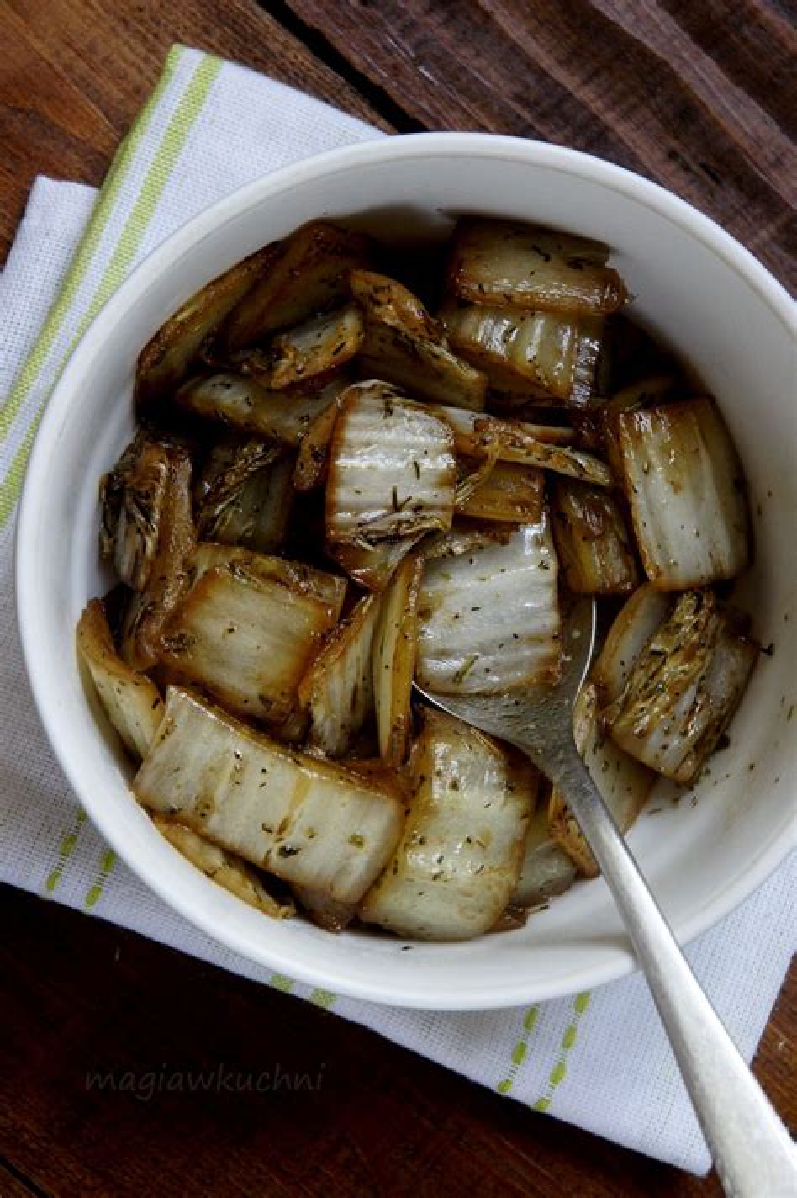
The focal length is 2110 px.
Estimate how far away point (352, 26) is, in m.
0.481
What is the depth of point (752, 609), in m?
0.439
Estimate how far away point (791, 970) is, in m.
0.482
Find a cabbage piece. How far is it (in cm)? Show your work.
Location: (268, 800)
Edge pixels: (153, 746), (385, 860)
Apparent size = √((385 - 153)² + (860 - 746)²) = 258 px
Physical size ≈ 5.0 cm
Depth = focal length × physical size / apparent size = 2110 × 5.0 / 258 = 40.9 cm
